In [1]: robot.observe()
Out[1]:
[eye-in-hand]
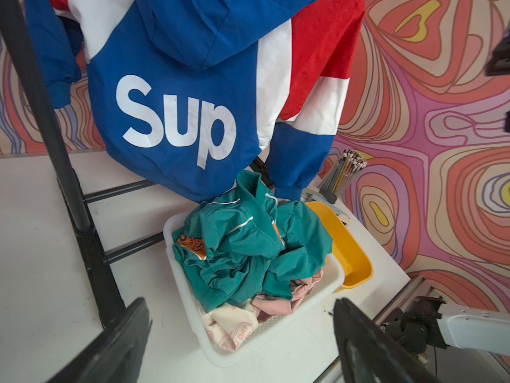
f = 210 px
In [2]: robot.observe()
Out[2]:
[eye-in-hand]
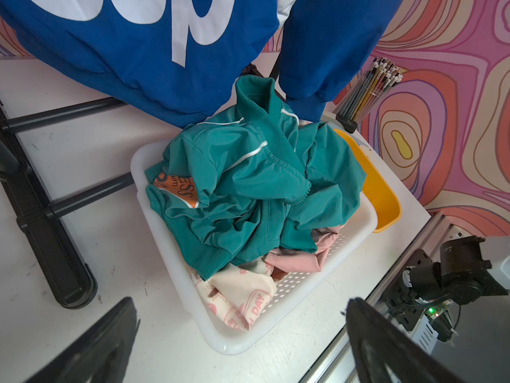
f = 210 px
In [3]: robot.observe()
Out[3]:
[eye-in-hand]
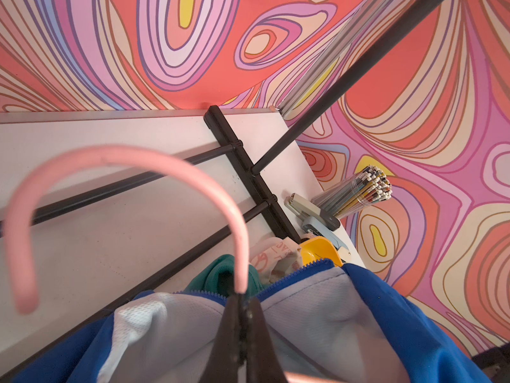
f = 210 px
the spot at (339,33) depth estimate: 61.6 centimetres
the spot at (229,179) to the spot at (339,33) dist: 50.2 centimetres
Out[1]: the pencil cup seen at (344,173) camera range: 73.7 centimetres
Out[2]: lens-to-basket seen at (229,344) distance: 21.4 centimetres
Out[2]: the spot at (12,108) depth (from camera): 33.2 centimetres
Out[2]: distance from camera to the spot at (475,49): 52.8 centimetres
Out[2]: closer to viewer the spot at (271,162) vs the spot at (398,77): The spot at (271,162)
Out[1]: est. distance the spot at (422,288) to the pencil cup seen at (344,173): 41.4 centimetres
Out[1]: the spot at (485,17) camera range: 55.8 centimetres
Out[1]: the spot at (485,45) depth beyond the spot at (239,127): 19.0 centimetres
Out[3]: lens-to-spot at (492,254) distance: 51.7 centimetres
